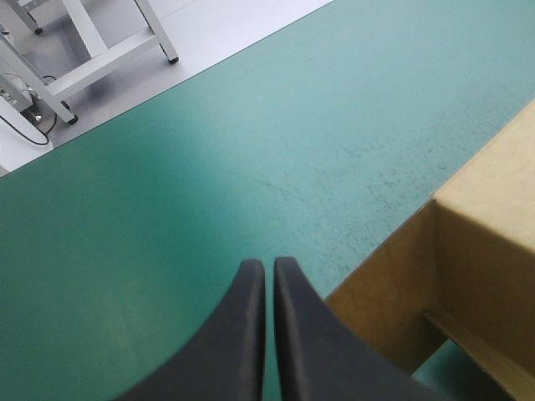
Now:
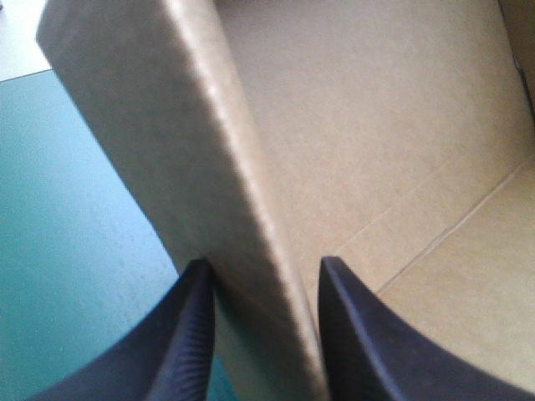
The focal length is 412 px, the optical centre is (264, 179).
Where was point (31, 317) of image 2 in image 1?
[262, 200]
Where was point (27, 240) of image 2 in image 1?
[250, 156]
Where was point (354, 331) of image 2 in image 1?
on the gripper
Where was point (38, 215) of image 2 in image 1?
[254, 141]
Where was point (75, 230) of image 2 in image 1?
[280, 146]
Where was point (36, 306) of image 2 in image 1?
[264, 194]
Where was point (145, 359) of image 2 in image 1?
on the gripper
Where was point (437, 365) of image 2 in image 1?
on the gripper
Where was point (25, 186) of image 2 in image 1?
[242, 125]
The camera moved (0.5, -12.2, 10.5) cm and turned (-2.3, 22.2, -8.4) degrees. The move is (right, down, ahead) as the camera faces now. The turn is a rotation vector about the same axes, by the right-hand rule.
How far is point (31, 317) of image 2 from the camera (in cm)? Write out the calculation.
In image 1: (262, 200)
Lens distortion: small
Without the rotation = (262, 200) rotated by (2.3, -22.2, 8.4) degrees = (92, 171)
Disparity in y = 171 − 317 = -146 px
Pixels from centre = 171 − 179 = -8 px
Depth = (focal length × move down − pixels from centre × move ahead) ÷ disparity = (412 × (-12.2) − (-8) × 10.5) ÷ (-146) = (-5026.4 − (-84)) ÷ (-146) = -4942.4 ÷ (-146) = 33.9 cm
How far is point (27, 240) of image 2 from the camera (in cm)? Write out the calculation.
In image 1: (250, 156)
Lens distortion: small
Without the rotation = (250, 156) rotated by (2.3, -22.2, 8.4) degrees = (85, 122)
Disparity in y = 122 − 240 = -118 px
Pixels from centre = 122 − 179 = -57 px
Depth = (focal length × move down − pixels from centre × move ahead) ÷ disparity = (412 × (-12.2) − (-57) × 10.5) ÷ (-118) = (-5026.4 − (-598.5)) ÷ (-118) = -4427.9 ÷ (-118) = 37.5 cm
